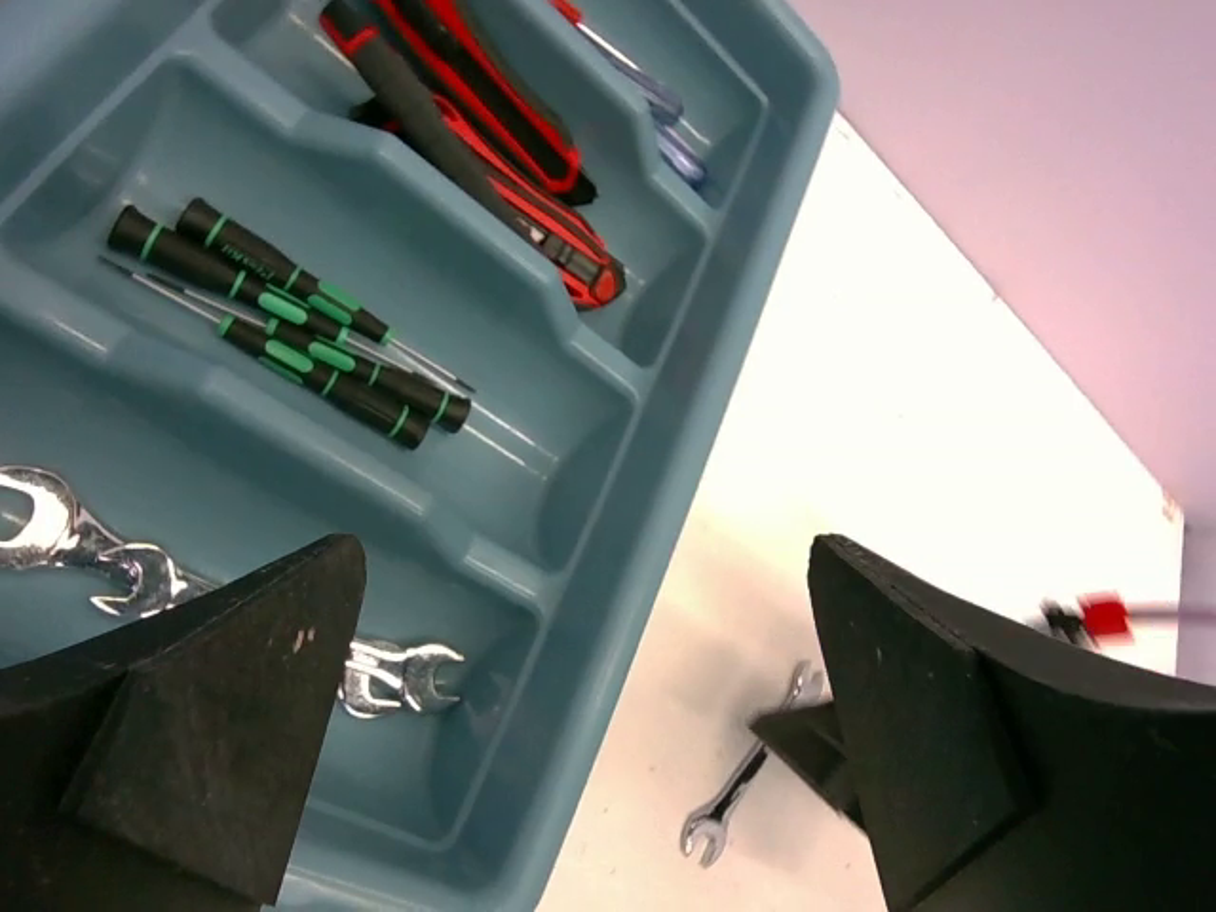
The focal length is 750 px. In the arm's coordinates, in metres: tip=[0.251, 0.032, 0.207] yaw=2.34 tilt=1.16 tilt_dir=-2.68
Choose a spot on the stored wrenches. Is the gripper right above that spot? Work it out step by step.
Stored wrenches: at (399, 675)
Going straight down, the gripper lands at: (324, 578)
Error right in the image ≈ 0.033 m
Error up in the image ≈ -0.043 m
Image right, in the arm's axes = (cos(yaw), sin(yaw)) = (cos(2.34), sin(2.34)) = (-0.696, 0.718)
Image up, in the arm's axes = (-sin(yaw), cos(yaw)) = (-0.718, -0.696)
Move = error right * image right + error up * image up = 0.033 * (-0.696, 0.718) + (-0.043) * (-0.718, -0.696) = (0.008, 0.054) m
Target = tip + move = (0.251, 0.032) + (0.008, 0.054) = (0.259, 0.086) m
Length of the move = sqrt(0.008^2 + 0.054^2) = 0.055 m
Lined up (within 0.02 m)? 0.055 >= 0.02, so no
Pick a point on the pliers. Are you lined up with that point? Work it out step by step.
Pliers: at (485, 133)
Going straight down, the gripper lands at: (324, 578)
Error right in the image ≈ 0.059 m
Error up in the image ≈ 0.224 m
Image right, in the arm's axes = (cos(yaw), sin(yaw)) = (cos(2.34), sin(2.34)) = (-0.696, 0.718)
Image up, in the arm's axes = (-sin(yaw), cos(yaw)) = (-0.718, -0.696)
Move = error right * image right + error up * image up = 0.059 * (-0.696, 0.718) + 0.224 * (-0.718, -0.696) = (-0.202, -0.114) m
Target = tip + move = (0.251, 0.032) + (-0.202, -0.114) = (0.049, -0.082) m
Length of the move = sqrt((-0.202)^2 + (-0.114)^2) = 0.232 m
Lined up (within 0.02 m)? 0.232 >= 0.02, so no
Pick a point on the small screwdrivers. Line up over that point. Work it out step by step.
Small screwdrivers: at (304, 323)
Going straight down, the gripper lands at: (324, 578)
Error right in the image ≈ -0.017 m
Error up in the image ≈ 0.111 m
Image right, in the arm's axes = (cos(yaw), sin(yaw)) = (cos(2.34), sin(2.34)) = (-0.696, 0.718)
Image up, in the arm's axes = (-sin(yaw), cos(yaw)) = (-0.718, -0.696)
Move = error right * image right + error up * image up = -0.017 * (-0.696, 0.718) + 0.111 * (-0.718, -0.696) = (-0.068, -0.089) m
Target = tip + move = (0.251, 0.032) + (-0.068, -0.089) = (0.183, -0.057) m
Length of the move = sqrt((-0.068)^2 + (-0.089)^2) = 0.112 m
Lined up before the move (within 0.02 m)? 0.112 >= 0.02, so no
